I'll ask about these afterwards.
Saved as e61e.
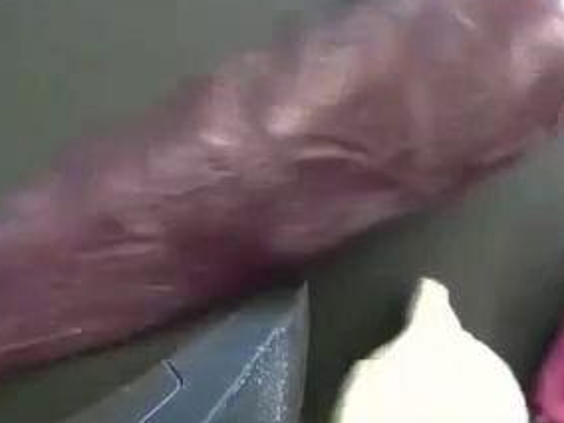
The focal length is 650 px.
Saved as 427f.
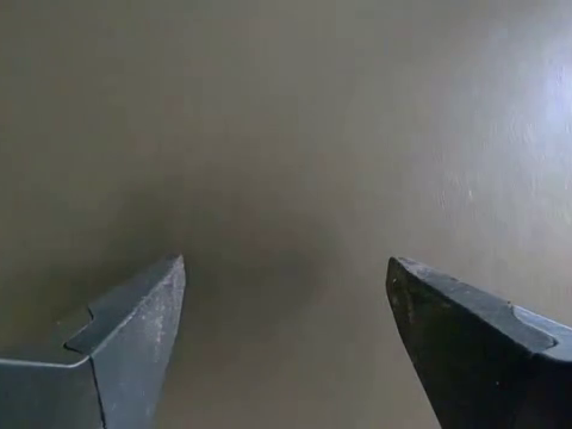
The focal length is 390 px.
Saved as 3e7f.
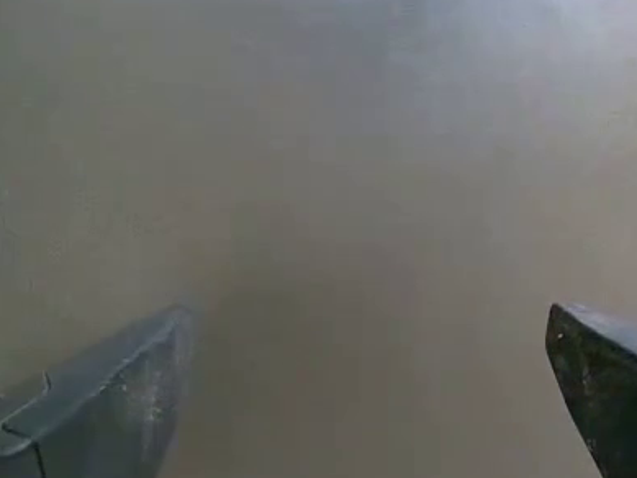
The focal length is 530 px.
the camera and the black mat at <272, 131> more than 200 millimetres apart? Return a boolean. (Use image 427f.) false
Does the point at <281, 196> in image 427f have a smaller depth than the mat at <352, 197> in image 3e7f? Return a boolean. true
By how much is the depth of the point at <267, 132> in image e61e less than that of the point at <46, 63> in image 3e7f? 68 millimetres
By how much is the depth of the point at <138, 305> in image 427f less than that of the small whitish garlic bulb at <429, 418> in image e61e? 36 millimetres
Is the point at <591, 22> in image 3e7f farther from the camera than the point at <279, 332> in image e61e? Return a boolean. true
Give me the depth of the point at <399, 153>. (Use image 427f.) 123 millimetres
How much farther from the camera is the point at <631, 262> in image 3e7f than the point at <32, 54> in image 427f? 116 millimetres
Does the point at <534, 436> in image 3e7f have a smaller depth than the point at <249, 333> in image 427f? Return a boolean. false
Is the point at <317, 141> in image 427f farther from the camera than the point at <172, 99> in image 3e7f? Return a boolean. false
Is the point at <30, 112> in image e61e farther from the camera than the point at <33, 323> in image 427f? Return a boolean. true
